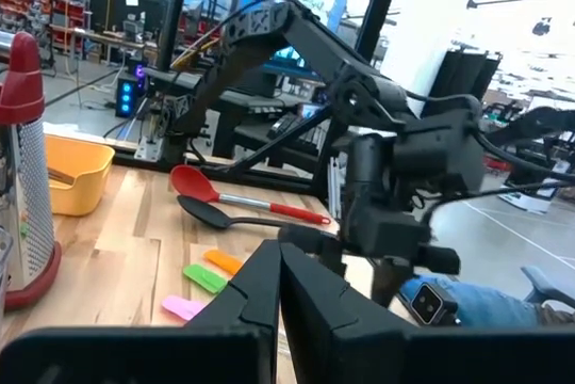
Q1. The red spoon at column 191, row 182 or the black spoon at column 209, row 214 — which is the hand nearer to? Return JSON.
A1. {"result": "black spoon"}

